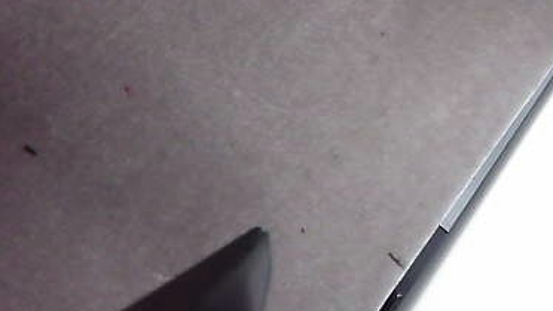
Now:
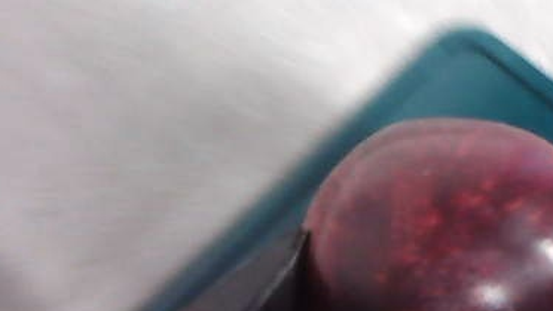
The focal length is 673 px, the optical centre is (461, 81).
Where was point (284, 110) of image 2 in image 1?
out of view
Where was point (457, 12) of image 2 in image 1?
out of view
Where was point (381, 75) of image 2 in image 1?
out of view
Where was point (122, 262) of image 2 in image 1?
out of view
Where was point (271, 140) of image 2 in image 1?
out of view
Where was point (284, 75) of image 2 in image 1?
out of view
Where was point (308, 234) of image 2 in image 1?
on the gripper
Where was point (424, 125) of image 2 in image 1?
out of view
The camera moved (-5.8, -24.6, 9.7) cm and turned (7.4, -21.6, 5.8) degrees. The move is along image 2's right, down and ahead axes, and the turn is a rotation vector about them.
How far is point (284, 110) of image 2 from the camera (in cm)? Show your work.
In image 1: out of view, so can't triangulate
Depth by eye ~ 37.1 cm
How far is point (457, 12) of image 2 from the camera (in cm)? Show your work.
In image 1: out of view, so can't triangulate
Depth by eye ~ 41.1 cm
